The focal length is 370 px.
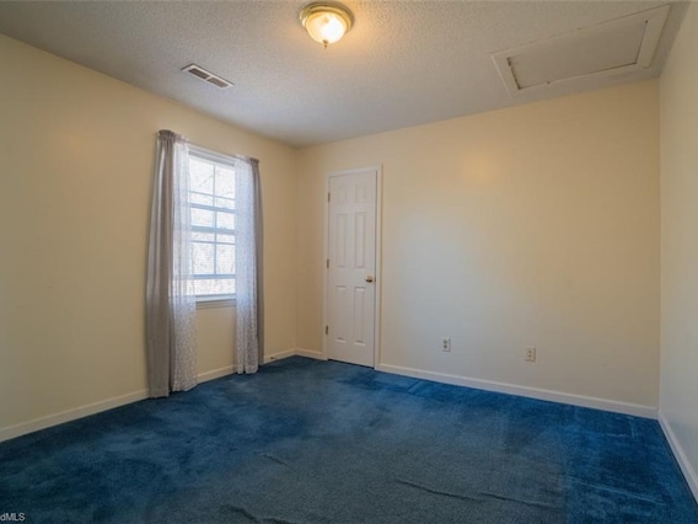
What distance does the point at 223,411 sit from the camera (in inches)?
113

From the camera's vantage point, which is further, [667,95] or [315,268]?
[315,268]

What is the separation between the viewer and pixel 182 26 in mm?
2254

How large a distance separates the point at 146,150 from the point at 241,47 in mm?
1307

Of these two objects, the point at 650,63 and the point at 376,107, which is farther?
the point at 376,107

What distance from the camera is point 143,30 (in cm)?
231

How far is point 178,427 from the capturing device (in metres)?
2.59

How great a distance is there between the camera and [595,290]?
2836 mm

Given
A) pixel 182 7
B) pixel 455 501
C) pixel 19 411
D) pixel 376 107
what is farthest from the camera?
pixel 376 107

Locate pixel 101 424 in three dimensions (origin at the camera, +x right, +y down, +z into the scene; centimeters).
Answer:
(-171, 113, 263)

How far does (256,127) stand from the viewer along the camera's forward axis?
392 cm

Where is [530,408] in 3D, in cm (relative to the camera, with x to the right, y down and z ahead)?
(144, 117, 285)

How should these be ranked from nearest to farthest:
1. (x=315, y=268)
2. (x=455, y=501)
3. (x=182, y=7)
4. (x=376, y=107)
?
1. (x=455, y=501)
2. (x=182, y=7)
3. (x=376, y=107)
4. (x=315, y=268)

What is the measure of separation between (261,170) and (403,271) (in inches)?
77.9

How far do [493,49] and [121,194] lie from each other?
2.95 metres

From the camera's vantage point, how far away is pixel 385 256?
394 centimetres

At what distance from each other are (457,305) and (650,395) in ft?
5.17

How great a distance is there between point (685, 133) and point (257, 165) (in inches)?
141

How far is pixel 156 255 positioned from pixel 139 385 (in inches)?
42.5

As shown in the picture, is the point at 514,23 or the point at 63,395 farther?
the point at 63,395

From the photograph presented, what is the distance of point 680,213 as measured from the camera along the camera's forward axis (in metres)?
2.11

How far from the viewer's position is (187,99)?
3265 millimetres

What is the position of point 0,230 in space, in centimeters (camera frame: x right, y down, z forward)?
(-218, -20, 241)
